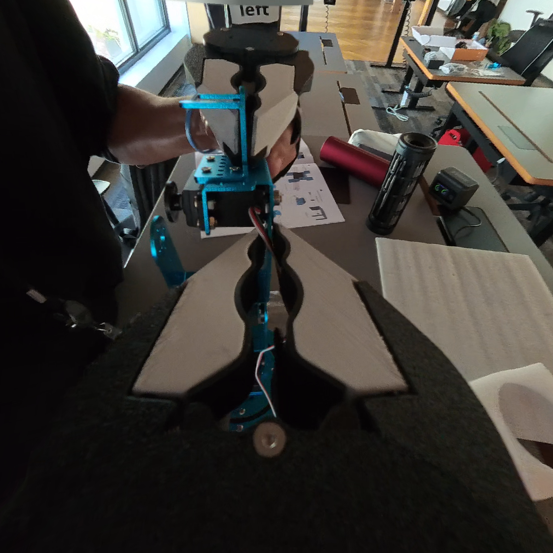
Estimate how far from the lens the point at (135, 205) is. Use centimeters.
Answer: 111.3cm
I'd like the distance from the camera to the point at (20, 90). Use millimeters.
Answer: 214mm
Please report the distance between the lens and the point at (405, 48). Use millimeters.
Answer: 2800mm
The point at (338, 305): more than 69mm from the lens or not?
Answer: yes
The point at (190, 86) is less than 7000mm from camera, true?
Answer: yes
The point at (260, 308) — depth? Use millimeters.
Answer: 166mm
